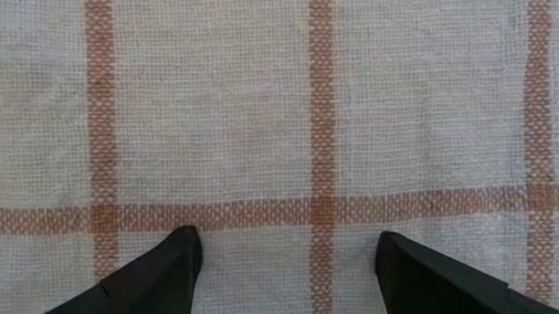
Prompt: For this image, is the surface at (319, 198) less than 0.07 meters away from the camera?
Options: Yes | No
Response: No

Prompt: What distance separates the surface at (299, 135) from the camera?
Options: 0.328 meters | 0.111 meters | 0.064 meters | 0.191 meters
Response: 0.111 meters

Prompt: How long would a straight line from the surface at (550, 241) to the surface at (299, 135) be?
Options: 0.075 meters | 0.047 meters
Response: 0.075 meters

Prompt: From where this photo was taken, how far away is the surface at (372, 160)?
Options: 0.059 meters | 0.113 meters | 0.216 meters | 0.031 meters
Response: 0.113 meters

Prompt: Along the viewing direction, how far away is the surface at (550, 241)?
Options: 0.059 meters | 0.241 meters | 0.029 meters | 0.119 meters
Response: 0.119 meters

